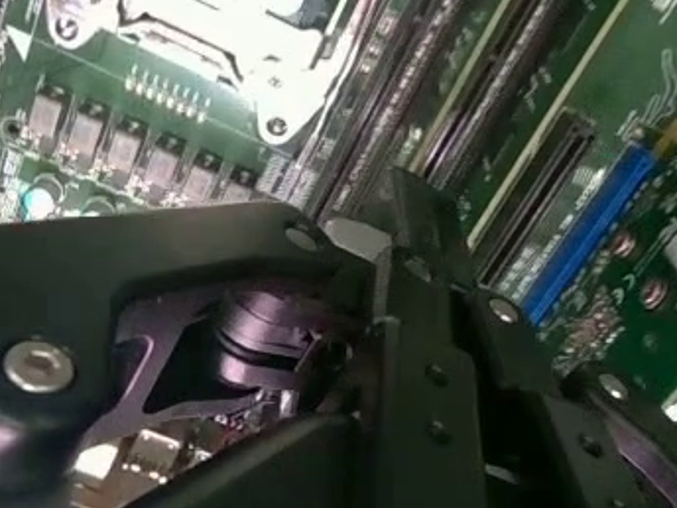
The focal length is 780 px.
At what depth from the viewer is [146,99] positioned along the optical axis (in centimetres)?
20.0

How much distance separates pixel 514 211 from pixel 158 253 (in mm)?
127

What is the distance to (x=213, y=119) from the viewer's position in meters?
0.201

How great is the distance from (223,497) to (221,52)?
13.7 centimetres

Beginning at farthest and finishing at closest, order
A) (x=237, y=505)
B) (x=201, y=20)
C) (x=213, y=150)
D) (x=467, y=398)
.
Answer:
(x=213, y=150) > (x=201, y=20) > (x=467, y=398) > (x=237, y=505)

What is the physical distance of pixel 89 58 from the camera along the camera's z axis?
7.69 inches

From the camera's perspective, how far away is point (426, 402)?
9.0cm

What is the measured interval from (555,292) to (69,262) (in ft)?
0.496

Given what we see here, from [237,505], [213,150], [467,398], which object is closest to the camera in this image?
[237,505]

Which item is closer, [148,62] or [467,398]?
[467,398]

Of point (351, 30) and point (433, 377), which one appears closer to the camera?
point (433, 377)

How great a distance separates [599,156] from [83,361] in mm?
160

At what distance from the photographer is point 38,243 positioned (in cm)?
8.9

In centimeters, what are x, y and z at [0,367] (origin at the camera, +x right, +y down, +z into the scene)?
(-3.0, 1.0, 7.1)

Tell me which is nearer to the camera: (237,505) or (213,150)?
(237,505)

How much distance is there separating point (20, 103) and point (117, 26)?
37mm

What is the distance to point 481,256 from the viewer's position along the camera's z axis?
0.700 ft

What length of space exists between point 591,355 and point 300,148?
0.089 m

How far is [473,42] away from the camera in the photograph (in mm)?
187

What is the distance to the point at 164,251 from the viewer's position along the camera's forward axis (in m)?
0.099

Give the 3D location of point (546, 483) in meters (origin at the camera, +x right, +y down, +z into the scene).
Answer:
(0.025, 0.027, 0.092)

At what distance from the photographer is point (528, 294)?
22.1 cm

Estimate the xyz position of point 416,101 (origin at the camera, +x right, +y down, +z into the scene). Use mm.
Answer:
(20, -38, 195)
